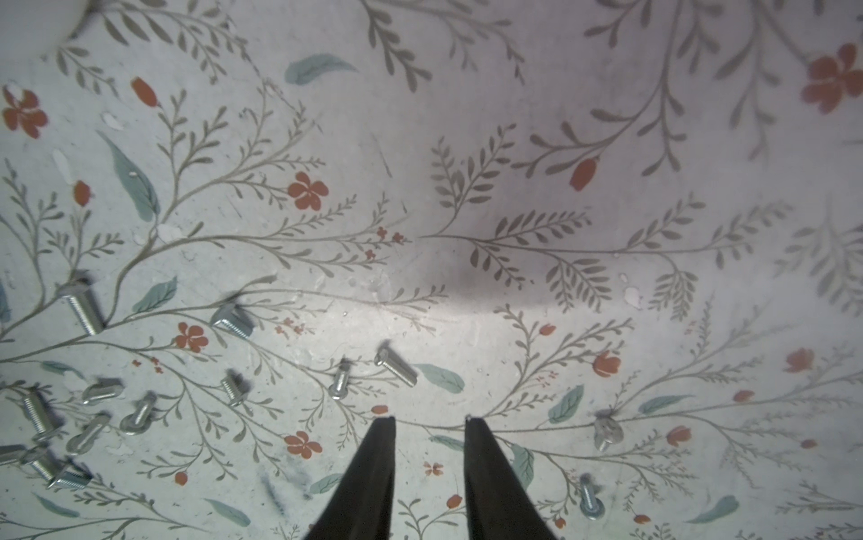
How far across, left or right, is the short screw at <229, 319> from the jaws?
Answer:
left 8.5 cm
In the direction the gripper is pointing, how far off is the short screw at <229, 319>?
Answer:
approximately 4.1 cm
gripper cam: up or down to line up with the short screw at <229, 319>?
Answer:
up
